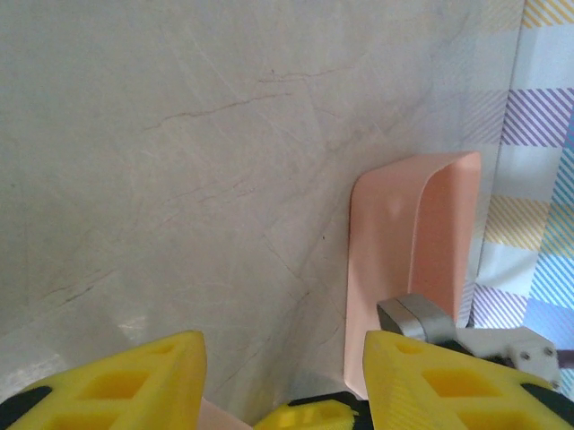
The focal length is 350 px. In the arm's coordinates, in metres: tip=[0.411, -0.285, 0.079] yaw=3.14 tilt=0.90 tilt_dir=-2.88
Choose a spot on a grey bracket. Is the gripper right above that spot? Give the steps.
Grey bracket: pixel (417, 317)
Spot straight below the gripper: (162, 289)
Gap right in the picture ≈ 0.082 m
Gap up in the picture ≈ -0.025 m
Picture right, in the arm's axes = (cos(yaw), sin(yaw)) = (cos(3.14), sin(3.14)) = (-1.000, 0.002)
Picture up, in the arm's axes = (-sin(yaw), cos(yaw)) = (-0.002, -1.000)
Move = gap right · picture right + gap up · picture up = 0.082 · (-1.000, 0.002) + (-0.025) · (-0.002, -1.000) = (-0.082, 0.025) m
New position = tip + move = (0.411, -0.285) + (-0.082, 0.025) = (0.329, -0.260) m
Length of the move = √((-0.082)² + 0.025²) = 0.086 m
Lined up (within 0.02 m)? 0.086 ≥ 0.02, so no
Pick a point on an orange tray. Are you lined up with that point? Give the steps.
Orange tray: pixel (413, 243)
Spot straight below the gripper: (162, 289)
Gap right in the picture ≈ 0.119 m
Gap up in the picture ≈ -0.004 m
Picture right, in the arm's axes = (cos(yaw), sin(yaw)) = (cos(3.14), sin(3.14)) = (-1.000, 0.002)
Picture up, in the arm's axes = (-sin(yaw), cos(yaw)) = (-0.002, -1.000)
Move = gap right · picture right + gap up · picture up = 0.119 · (-1.000, 0.002) + (-0.004) · (-0.002, -1.000) = (-0.119, 0.004) m
New position = tip + move = (0.411, -0.285) + (-0.119, 0.004) = (0.292, -0.281) m
Length of the move = √((-0.119)² + 0.004²) = 0.119 m
Lined up (within 0.02 m)? 0.119 ≥ 0.02, so no
